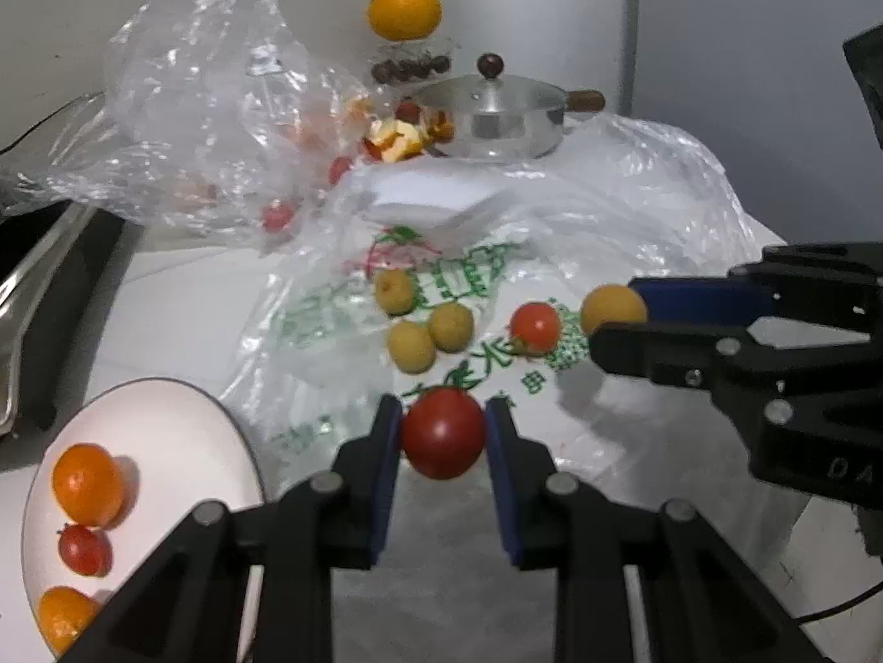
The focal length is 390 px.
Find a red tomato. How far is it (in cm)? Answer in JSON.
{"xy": [443, 435], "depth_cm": 10.5}
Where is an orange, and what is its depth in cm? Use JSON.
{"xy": [405, 10], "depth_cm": 38.6}
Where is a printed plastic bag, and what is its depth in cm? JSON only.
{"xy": [469, 282], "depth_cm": 25.4}
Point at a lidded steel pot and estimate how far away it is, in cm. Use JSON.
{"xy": [501, 115], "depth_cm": 33.3}
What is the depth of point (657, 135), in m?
0.191
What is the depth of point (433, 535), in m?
0.144
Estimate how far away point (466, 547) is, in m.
0.139
